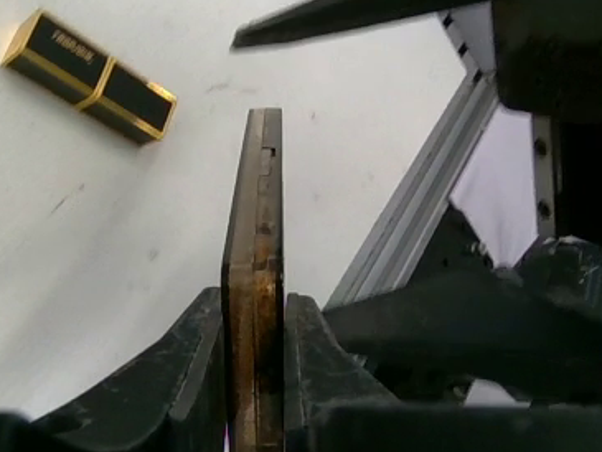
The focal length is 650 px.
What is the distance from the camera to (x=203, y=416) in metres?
0.09

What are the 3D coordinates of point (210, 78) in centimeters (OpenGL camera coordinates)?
(-5.0, 8.2, -35.9)

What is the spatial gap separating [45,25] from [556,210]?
21.5cm

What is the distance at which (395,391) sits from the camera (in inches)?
16.60

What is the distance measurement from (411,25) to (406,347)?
0.38 meters

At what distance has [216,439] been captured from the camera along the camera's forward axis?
10.9 cm

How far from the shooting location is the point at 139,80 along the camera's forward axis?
0.985ft

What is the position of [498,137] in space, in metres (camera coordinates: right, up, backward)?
(0.174, 0.077, -0.575)

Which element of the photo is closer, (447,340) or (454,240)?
(447,340)

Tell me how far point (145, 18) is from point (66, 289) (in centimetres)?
14.5

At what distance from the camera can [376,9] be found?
14.4 cm

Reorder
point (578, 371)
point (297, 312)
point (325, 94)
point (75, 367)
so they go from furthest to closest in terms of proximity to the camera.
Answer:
point (325, 94) > point (75, 367) > point (578, 371) > point (297, 312)

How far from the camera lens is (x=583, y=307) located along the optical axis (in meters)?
0.17

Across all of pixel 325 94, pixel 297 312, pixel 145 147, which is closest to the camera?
pixel 297 312

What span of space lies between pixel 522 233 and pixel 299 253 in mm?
278

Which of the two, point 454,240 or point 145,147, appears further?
point 454,240

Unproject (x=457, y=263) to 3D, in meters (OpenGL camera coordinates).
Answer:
(0.118, -0.028, -0.492)

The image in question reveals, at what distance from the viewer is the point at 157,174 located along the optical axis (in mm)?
328

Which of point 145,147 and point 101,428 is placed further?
point 145,147

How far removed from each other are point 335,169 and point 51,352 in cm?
21.6

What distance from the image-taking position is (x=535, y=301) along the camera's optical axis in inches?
7.11

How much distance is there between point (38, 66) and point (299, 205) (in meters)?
0.17

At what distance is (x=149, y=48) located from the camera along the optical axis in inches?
13.09
